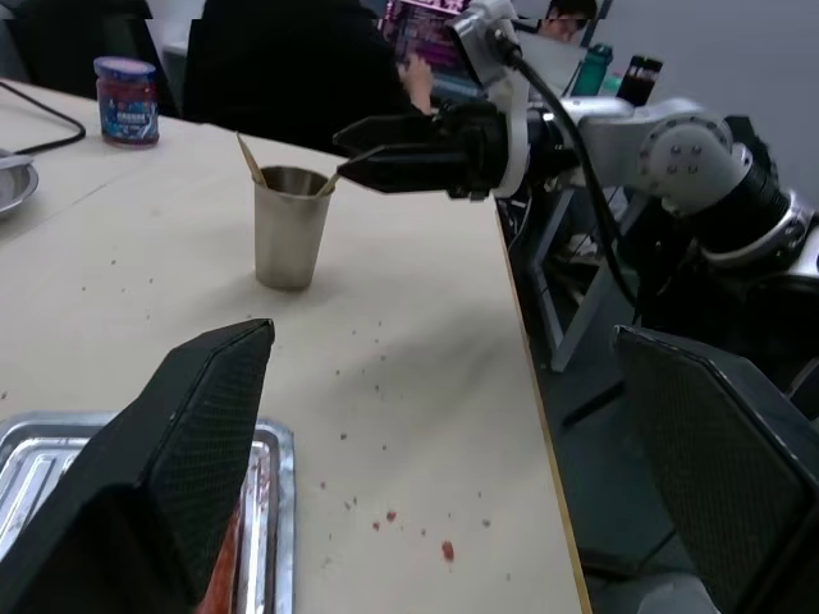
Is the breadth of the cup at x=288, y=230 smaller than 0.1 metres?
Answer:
Yes
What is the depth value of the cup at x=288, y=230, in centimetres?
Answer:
36.9 centimetres
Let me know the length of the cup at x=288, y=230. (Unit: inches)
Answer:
3.7 inches
